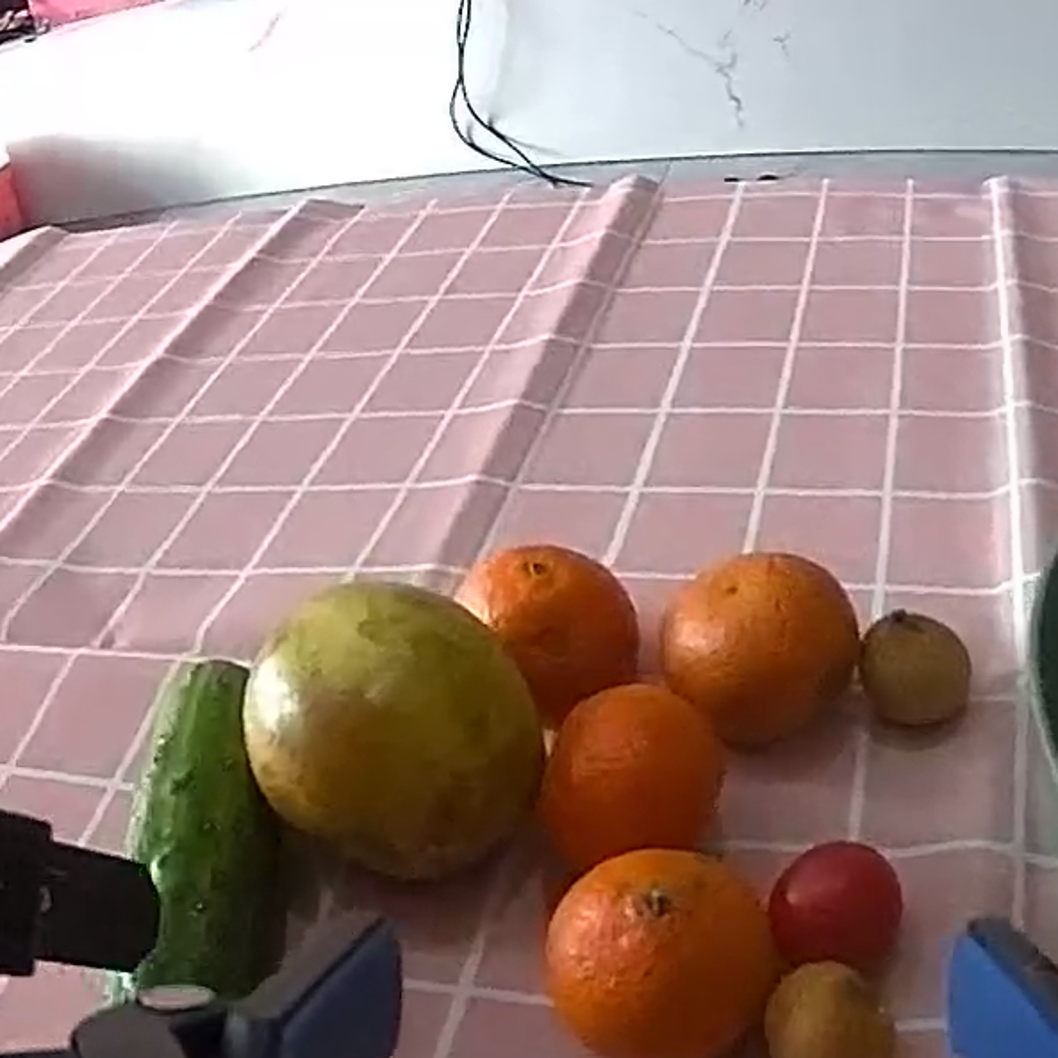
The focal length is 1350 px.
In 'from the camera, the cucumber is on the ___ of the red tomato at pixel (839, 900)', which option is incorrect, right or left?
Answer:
right
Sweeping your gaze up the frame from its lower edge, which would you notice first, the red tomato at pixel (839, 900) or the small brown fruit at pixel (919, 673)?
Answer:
the red tomato
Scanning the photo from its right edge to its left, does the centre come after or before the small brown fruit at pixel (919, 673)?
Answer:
after
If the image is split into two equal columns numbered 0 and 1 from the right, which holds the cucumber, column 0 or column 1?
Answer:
column 1
